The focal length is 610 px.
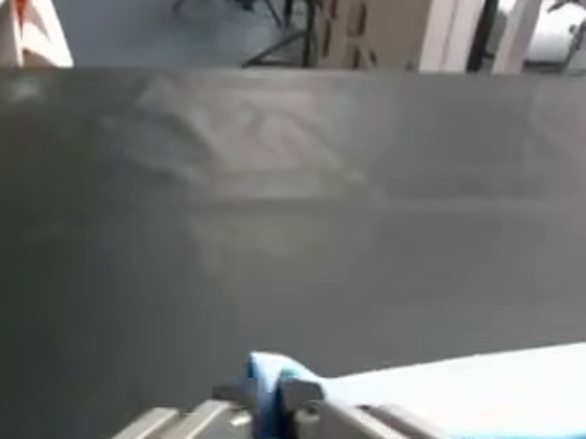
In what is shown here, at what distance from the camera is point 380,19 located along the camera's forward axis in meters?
1.514

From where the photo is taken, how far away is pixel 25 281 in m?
0.294

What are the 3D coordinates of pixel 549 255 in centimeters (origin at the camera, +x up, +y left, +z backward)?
(-2.1, -14.7, -36.3)

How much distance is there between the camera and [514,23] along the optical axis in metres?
1.554

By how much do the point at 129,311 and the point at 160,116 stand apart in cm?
20.2

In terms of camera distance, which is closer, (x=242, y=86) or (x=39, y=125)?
(x=39, y=125)

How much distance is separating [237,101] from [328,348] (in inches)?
9.97

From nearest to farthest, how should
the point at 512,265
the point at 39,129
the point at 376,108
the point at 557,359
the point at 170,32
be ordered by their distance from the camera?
the point at 557,359 → the point at 512,265 → the point at 39,129 → the point at 376,108 → the point at 170,32

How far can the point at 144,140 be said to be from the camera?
0.416m

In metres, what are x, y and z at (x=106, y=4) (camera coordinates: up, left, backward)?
(1.099, 0.958, -3.104)

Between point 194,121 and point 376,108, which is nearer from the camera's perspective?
point 194,121

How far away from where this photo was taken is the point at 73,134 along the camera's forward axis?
41.3 cm

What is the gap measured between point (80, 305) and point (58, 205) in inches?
3.42

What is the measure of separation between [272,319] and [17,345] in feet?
0.386

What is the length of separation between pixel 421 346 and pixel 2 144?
29.5 centimetres

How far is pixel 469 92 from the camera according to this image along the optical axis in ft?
1.768

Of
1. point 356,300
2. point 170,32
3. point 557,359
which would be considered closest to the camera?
point 557,359

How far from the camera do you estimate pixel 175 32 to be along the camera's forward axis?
2874 mm

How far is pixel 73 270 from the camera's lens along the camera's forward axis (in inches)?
12.00

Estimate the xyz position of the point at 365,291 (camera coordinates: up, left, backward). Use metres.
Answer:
(-0.037, -0.037, -0.318)

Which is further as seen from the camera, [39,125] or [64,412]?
[39,125]

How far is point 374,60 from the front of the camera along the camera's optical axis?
156.6 cm

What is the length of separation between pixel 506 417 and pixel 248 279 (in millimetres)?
136
